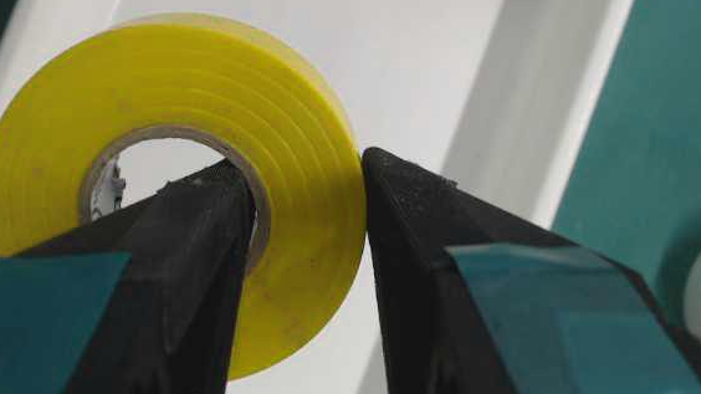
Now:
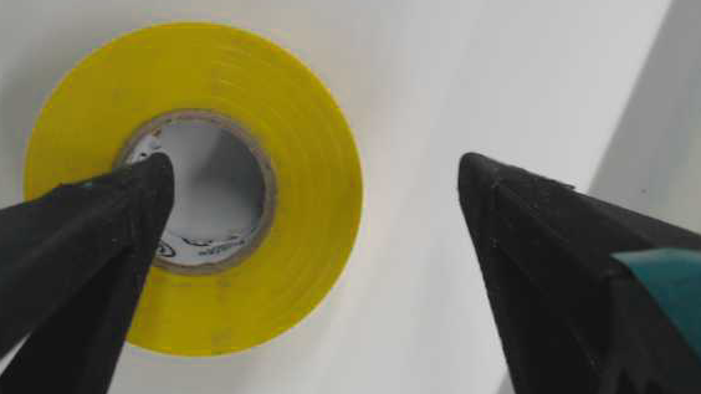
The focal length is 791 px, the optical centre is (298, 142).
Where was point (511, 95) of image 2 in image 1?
[399, 112]
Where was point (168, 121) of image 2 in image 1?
moved
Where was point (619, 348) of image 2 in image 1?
on the gripper
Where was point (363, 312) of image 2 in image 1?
hidden
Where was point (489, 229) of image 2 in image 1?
on the gripper
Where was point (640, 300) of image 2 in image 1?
on the gripper
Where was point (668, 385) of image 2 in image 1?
on the gripper
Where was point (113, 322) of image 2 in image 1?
on the gripper
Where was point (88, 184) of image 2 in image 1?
on the gripper
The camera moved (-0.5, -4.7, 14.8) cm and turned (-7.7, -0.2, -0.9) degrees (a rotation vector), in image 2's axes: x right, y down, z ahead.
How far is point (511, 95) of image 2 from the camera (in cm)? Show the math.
In image 1: (399, 112)
Lens distortion: small
Corrected for the turn = (399, 112) rotated by (7.7, 0.2, 0.9) degrees = (405, 6)
Parallax in x = 405 - 511 = -106 px
Pixels from centre = 405 - 298 = 107 px
Depth = (focal length × move right - pixels from centre × move ahead) / parallax = (791 × (-0.5) - 107 × 14.8) / (-106) = (-395.5 - 1583.6) / (-106) = -1979.1 / (-106) = 18.7 cm
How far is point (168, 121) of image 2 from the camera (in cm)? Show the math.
In image 1: it moved, so can't triangulate
Depth ≈ 17.0 cm
